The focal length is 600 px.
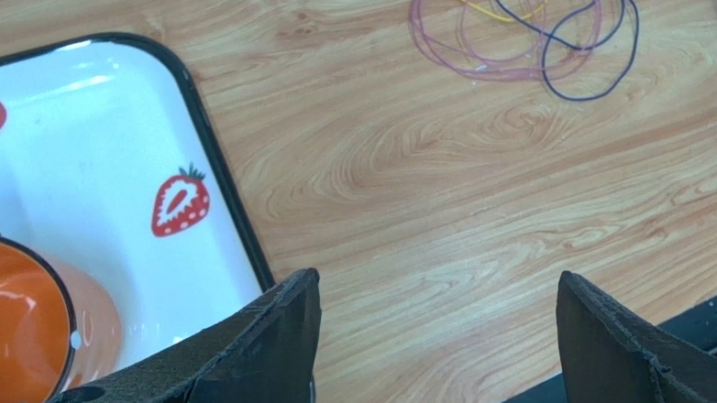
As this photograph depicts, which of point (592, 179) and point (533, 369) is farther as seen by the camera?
point (592, 179)

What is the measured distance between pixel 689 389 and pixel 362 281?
302 millimetres

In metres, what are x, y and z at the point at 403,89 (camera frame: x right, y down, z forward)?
(0.032, -0.075, 0.401)

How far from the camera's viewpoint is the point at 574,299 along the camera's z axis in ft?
0.396

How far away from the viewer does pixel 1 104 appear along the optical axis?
14.28 inches

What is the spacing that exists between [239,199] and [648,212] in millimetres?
279

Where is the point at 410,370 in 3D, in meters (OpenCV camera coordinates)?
(0.032, 0.103, 0.361)

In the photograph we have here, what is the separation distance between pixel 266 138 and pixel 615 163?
24.2 cm

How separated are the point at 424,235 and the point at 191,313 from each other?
14.5cm

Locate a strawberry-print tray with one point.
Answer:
[122, 151]

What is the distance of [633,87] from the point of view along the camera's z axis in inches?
16.68

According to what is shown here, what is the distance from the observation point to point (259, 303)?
120mm

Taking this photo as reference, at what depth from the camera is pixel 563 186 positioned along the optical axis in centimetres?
39.9

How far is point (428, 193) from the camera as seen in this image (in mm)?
387

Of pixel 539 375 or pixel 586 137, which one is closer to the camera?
pixel 539 375

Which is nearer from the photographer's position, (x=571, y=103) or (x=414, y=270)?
(x=414, y=270)

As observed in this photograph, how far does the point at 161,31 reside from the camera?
1.276ft

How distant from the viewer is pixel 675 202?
407 millimetres
